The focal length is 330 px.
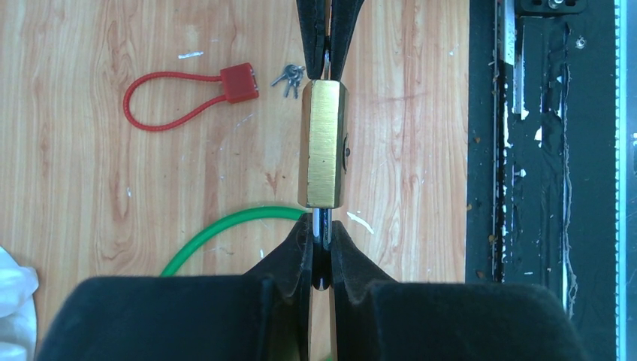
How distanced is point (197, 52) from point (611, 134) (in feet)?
1.459

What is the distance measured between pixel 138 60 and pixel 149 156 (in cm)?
10.2

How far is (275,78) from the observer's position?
339mm

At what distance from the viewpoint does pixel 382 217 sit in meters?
0.336

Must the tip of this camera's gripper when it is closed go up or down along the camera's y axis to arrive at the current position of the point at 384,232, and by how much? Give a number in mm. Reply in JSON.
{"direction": "down", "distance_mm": 32}

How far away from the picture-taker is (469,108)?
35.8cm

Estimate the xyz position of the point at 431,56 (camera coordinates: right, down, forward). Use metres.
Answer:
(0.113, -0.134, 0.341)

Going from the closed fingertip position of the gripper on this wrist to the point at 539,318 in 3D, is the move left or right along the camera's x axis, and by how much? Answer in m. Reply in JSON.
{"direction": "right", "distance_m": 0.023}

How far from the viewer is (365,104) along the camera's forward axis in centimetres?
33.9

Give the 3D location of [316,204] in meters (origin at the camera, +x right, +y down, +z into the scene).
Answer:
(-0.002, 0.006, 0.098)

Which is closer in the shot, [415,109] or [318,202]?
[318,202]

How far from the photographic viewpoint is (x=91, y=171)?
13.13 inches

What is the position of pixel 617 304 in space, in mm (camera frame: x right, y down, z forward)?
(304, 125, 333)

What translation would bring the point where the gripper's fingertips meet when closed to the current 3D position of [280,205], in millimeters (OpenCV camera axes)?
(-44, 4, 186)

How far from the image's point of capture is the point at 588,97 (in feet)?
1.113

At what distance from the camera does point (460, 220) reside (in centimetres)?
33.5

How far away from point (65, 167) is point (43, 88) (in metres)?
0.086

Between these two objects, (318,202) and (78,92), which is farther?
(78,92)

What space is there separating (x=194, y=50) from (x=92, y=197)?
186 mm

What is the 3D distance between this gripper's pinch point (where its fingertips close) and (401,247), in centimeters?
20.8

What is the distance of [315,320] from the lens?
1.090ft

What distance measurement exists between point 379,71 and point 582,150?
0.751 ft

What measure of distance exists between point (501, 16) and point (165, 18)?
362 millimetres

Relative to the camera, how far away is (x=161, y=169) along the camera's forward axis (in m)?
0.334
